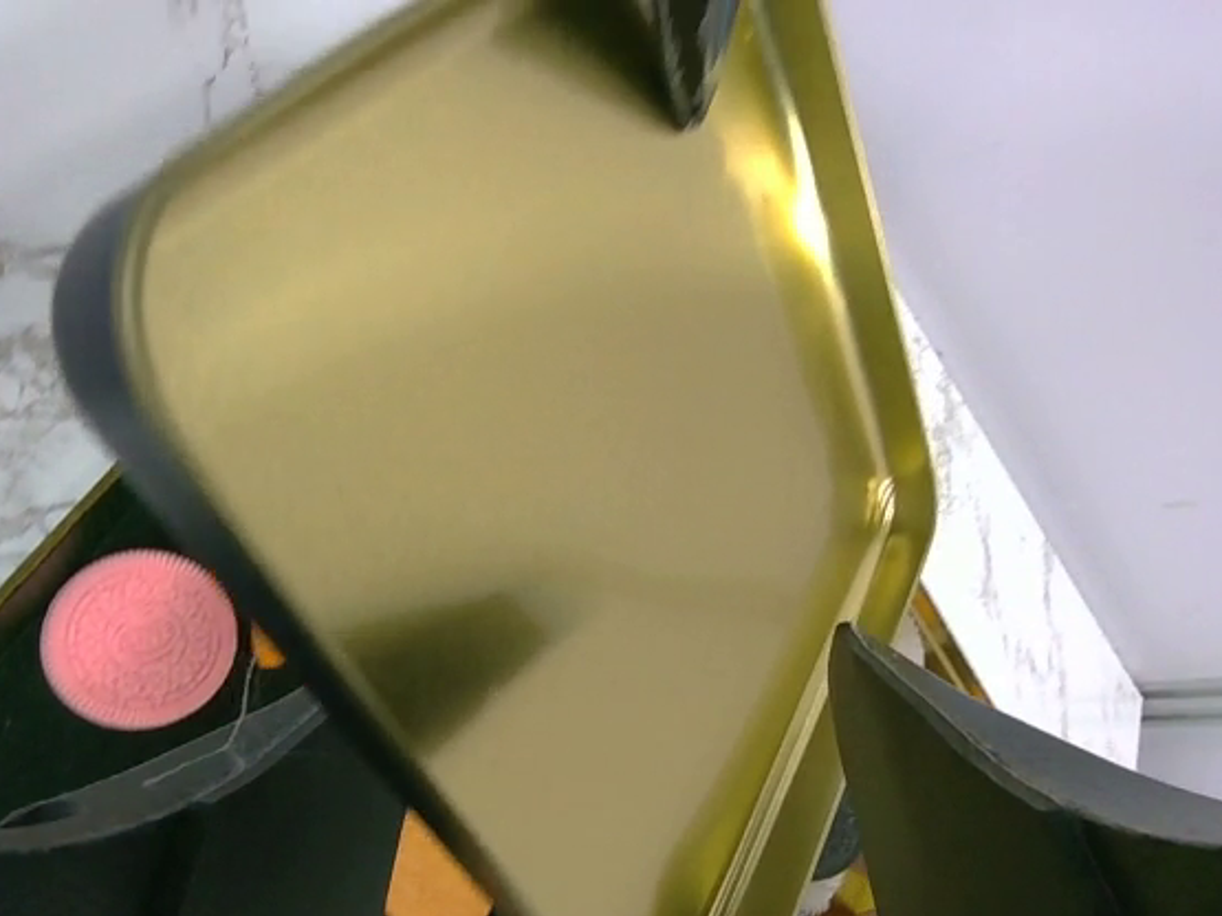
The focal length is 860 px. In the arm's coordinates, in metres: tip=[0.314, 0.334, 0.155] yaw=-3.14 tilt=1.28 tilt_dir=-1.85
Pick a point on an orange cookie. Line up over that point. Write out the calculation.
Orange cookie: at (434, 908)
Where the gripper would land: (623, 650)
Gap right in the image ≈ 0.044 m, after correcting for the viewing angle (in raw pixels, the point is left of the landing spot)
Gap up in the image ≈ -0.055 m
Image right, in the arm's axes = (cos(yaw), sin(yaw)) = (cos(-3.14), sin(-3.14)) = (-1.000, -0.002)
Image up, in the arm's axes = (-sin(yaw), cos(yaw)) = (0.002, -1.000)
Move = gap right * image right + gap up * image up = 0.044 * (-1.000, -0.002) + (-0.055) * (0.002, -1.000) = (-0.044, 0.055) m
Goal = tip + move = (0.314, 0.334) + (-0.044, 0.055) = (0.270, 0.389) m
Distance to move = sqrt((-0.044)^2 + 0.055^2) = 0.070 m
Already lined up (within 0.02 m)? 0.070 >= 0.02, so no
